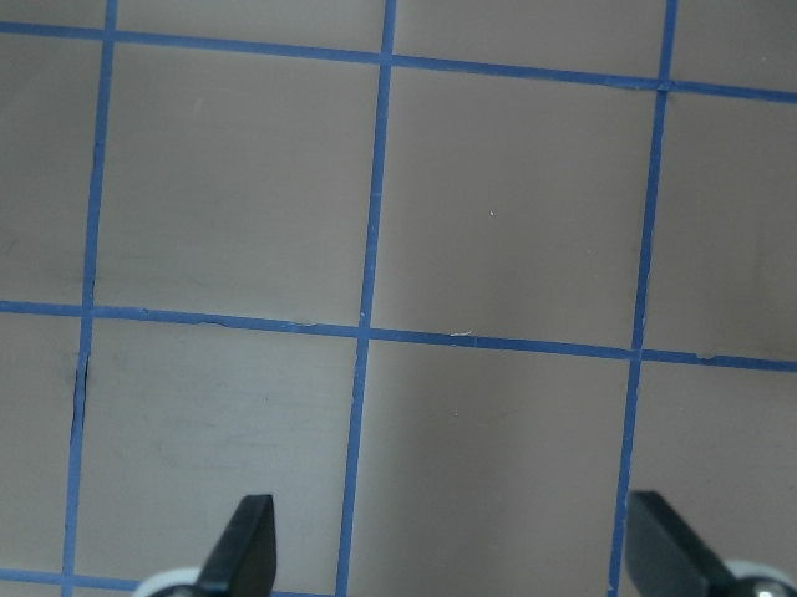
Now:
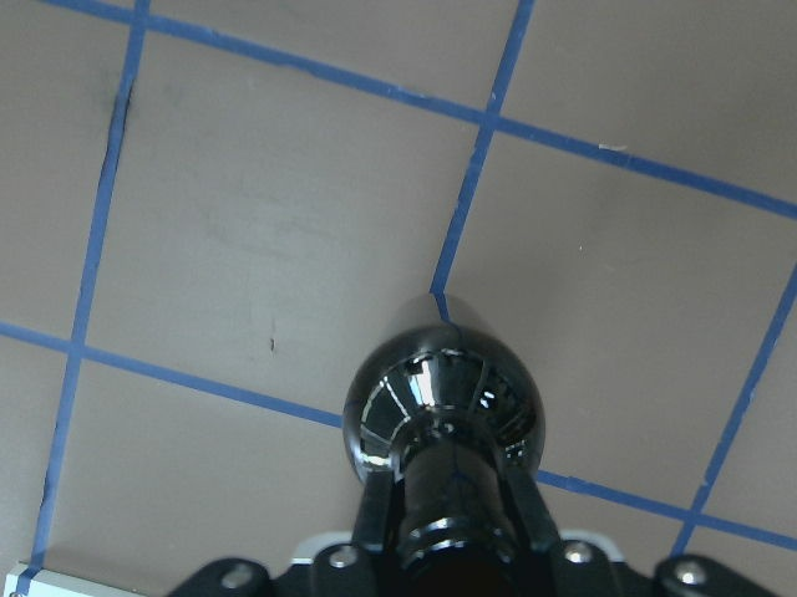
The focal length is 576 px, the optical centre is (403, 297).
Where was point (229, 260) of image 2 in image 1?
[182, 480]
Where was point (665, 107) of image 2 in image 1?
[493, 297]
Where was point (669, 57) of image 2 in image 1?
[485, 261]
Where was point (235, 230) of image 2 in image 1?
[183, 455]
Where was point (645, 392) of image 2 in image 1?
[540, 519]
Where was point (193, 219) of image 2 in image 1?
[148, 453]
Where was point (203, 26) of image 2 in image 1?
[136, 308]
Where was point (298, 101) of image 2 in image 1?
[216, 347]
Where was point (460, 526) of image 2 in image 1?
moved
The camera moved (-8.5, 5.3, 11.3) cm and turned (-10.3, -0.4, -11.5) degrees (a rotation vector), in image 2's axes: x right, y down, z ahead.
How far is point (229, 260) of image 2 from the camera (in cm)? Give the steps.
In image 1: (182, 480)
Lens distortion: small
With the camera's turn undone = (182, 480) rotated by (10.3, 0.4, 11.5) degrees = (173, 326)
Parallax in y = 326 - 260 = 66 px
Pixels from centre = 326 - 297 = 29 px
Depth = (focal length · move down - pixels from centre · move ahead) / parallax = (576 · 5.3 - 29 · 11.3) / 66 = (3052.8 - 327.7) / 66 = 2725.1 / 66 = 41.3 cm
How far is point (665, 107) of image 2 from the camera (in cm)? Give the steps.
In image 1: (493, 297)
Lens distortion: small
With the camera's turn undone = (493, 297) rotated by (10.3, 0.4, 11.5) degrees = (507, 212)
Parallax in x = 507 - 665 = -158 px
Pixels from centre = 507 - 403 = 104 px
Depth = (focal length · move right - pixels from centre · move ahead) / parallax = (576 · (-8.5) - 104 · 11.3) / (-158) = (-4896 - 1175.2) / (-158) = -6071.2 / (-158) = 38.4 cm
